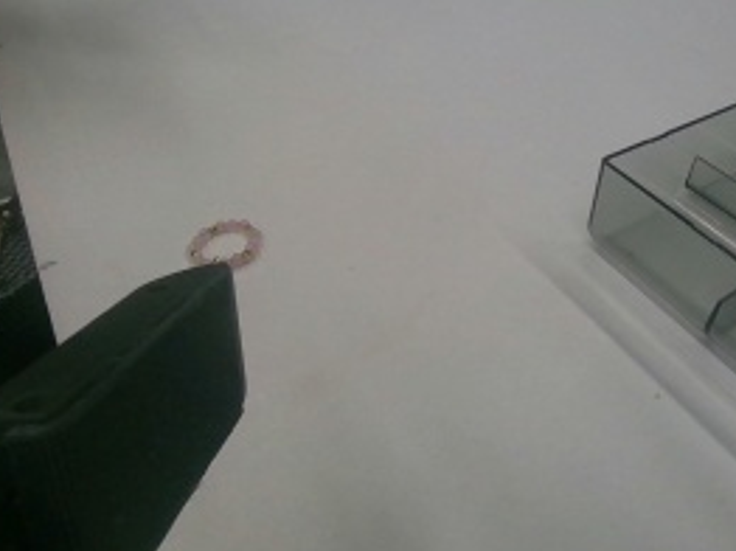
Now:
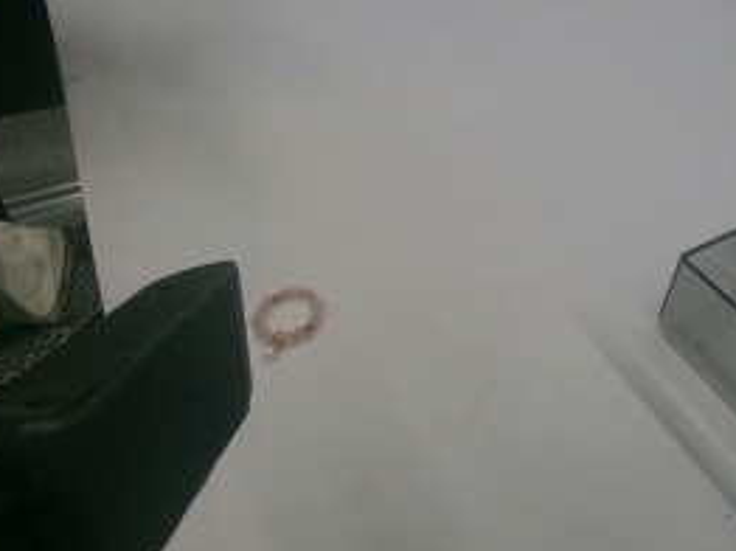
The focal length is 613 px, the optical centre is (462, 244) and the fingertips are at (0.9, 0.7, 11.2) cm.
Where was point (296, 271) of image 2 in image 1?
[232, 205]
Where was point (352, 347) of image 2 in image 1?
[290, 271]
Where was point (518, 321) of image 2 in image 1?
[453, 241]
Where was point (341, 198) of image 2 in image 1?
[276, 141]
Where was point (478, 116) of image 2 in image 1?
[409, 67]
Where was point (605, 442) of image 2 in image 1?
[540, 340]
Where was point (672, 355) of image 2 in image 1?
[603, 265]
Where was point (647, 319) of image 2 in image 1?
[578, 235]
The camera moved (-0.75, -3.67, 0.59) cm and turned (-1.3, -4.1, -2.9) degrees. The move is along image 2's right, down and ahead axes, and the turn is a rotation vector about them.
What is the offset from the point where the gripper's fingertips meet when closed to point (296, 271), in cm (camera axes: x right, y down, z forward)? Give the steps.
Same point in image 1: (232, 205)
Lens distortion: small
With the camera's turn undone = (232, 205) rotated by (1.3, 4.1, 2.9) degrees = (283, 182)
Disparity in y = 182 - 271 = -89 px
Pixels from centre = 182 - 244 = -62 px
Depth = (focal length · move down - pixels from centre · move ahead) / disparity = (613 · (-3.67) - (-62) · 0.59) / (-89) = (-2249.71 - (-36.58)) / (-89) = -2213.13 / (-89) = 24.9 cm
Right of the camera = (x - centre x) · depth / focal length = (296 - 462) · 24.9 / 613 = -6.7 cm
Down from the camera = (y - centre y) · depth / focal length = (271 - 244) · 24.9 / 613 = 1.1 cm
From the fingertips = (right, down, depth) - fingertips = (-6.7, 1.1, 24.9) - (0.9, 0.7, 11.2) = (-7.6, 0.4, 13.7) cm
If I closed now, would that point be between the fingertips? no
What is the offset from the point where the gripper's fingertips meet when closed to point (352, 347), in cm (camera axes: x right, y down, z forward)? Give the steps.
Same point in image 1: (290, 271)
Lens distortion: small
With the camera's turn undone = (290, 271) rotated by (1.3, 4.1, 2.9) degrees = (336, 249)
Disparity in y = 249 - 347 = -98 px
Pixels from centre = 249 - 244 = 5 px
Depth = (focal length · move down - pixels from centre · move ahead) / disparity = (613 · (-3.67) - 5 · 0.59) / (-98) = (-2249.71 - 2.95) / (-98) = -2252.66 / (-98) = 23.0 cm
Right of the camera = (x - centre x) · depth / focal length = (352 - 462) · 23.0 / 613 = -4.1 cm
Down from the camera = (y - centre y) · depth / focal length = (347 - 244) · 23.0 / 613 = 3.9 cm
From the fingertips = (right, down, depth) - fingertips = (-4.1, 3.9, 23.0) - (0.9, 0.7, 11.2) = (-5.0, 3.2, 11.8) cm
If I closed now, would that point be between the fingertips? no
